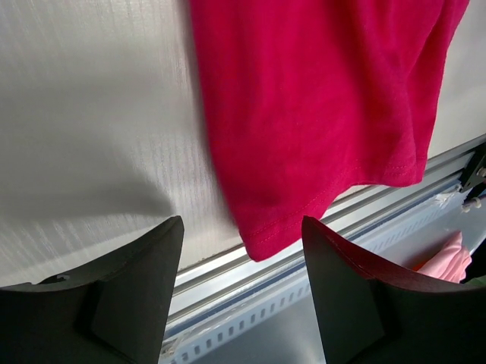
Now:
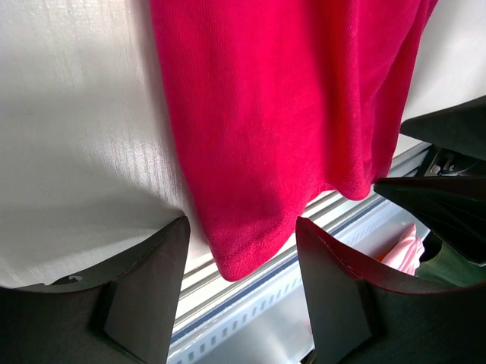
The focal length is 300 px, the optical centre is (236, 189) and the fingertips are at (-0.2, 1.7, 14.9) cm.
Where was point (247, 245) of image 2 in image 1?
[272, 225]
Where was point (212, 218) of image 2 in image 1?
[237, 199]
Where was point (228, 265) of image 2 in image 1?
[253, 242]
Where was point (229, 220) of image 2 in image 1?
[253, 200]
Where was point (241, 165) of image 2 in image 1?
[265, 149]
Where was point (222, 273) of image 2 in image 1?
[247, 251]
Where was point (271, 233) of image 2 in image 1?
[295, 217]
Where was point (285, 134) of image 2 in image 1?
[310, 122]
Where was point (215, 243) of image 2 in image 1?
[240, 220]
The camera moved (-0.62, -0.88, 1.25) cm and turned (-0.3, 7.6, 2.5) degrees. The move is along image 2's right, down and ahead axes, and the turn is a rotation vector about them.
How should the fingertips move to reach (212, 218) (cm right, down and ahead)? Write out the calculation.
In image 1: (237, 199)
Lens distortion: small
Without the rotation = (237, 199) rotated by (0.3, -7.6, -2.5) degrees = (197, 198)
Disparity in y = 198 − 218 = -20 px
Pixels from centre = 198 − 189 = 9 px
Depth = (focal length × move down − pixels from centre × move ahead) / disparity = (300 × (-0.88) − 9 × 1.25) / (-20) = (-264 − 11.25) / (-20) = -275.25 / (-20) = 13.8 cm
Right of the camera = (x − centre x) × depth / focal length = (212 − 236) × 13.8 / 300 = -1.1 cm
Down from the camera = (y − centre y) × depth / focal length = (218 − 189) × 13.8 / 300 = 1.3 cm
From the fingertips = (right, down, depth) − fingertips = (-1.1, 1.3, 13.8) − (-0.2, 1.7, 14.9) = (-0.9, -0.4, -1.1) cm
If I closed now, would that point be between the fingertips? maybe
